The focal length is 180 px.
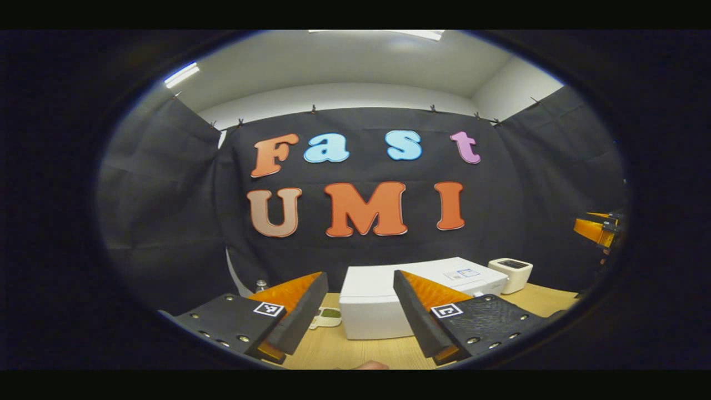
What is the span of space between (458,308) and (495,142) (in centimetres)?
101.3

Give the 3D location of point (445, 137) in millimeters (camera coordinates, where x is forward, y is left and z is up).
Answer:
(688, -414, 344)

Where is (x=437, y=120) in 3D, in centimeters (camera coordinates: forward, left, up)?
(71.6, -40.1, 46.0)

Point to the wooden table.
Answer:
[356, 349]

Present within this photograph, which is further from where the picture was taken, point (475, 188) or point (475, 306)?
point (475, 188)

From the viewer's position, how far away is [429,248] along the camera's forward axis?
691 mm

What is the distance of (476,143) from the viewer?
0.69 meters

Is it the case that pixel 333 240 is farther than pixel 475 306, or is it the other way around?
pixel 333 240

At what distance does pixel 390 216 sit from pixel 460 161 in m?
0.43

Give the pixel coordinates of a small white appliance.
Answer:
(510, 273)

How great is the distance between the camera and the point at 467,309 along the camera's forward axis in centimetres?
6.4

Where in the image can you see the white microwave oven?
(383, 308)

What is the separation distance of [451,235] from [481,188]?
28.6 cm

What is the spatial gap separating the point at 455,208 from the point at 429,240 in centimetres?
19.1

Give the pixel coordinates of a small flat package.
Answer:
[327,316]

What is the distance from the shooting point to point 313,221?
70.3 cm

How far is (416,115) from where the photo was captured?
2.313 ft

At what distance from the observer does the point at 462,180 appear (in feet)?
2.21

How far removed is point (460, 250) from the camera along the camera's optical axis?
66.1 cm

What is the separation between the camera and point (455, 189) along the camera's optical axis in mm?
669

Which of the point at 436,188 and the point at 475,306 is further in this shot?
the point at 436,188
